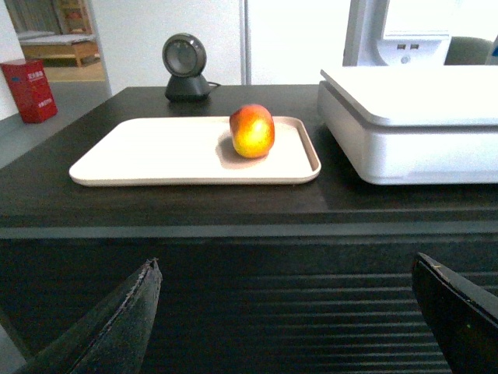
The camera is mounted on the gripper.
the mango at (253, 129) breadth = 2 inches
